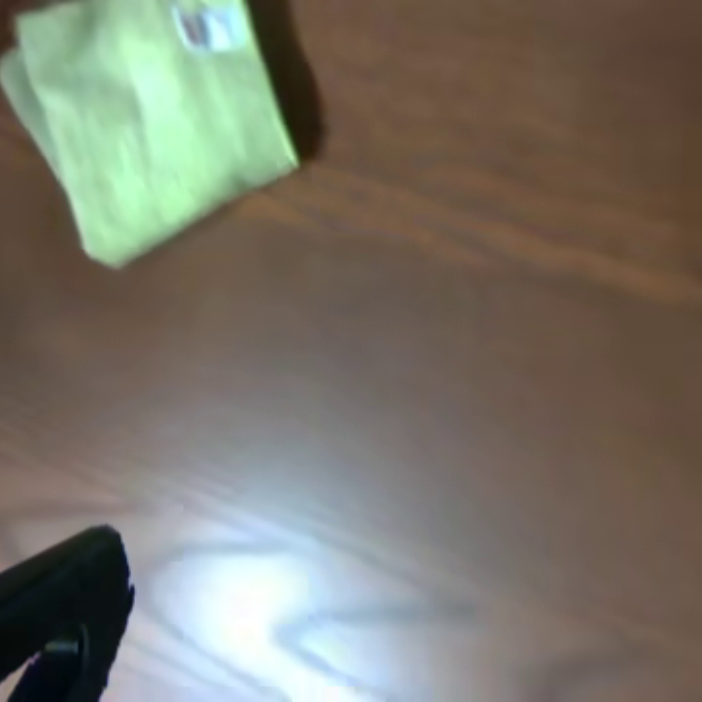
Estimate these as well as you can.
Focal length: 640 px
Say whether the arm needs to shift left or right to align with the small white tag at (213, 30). left
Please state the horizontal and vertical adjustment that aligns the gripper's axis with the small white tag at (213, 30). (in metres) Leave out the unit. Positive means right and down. -0.118, -0.087
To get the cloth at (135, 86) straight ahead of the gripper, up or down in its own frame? up
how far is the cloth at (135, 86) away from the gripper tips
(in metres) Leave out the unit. 0.352
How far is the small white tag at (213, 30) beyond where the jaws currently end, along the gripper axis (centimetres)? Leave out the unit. 30.9
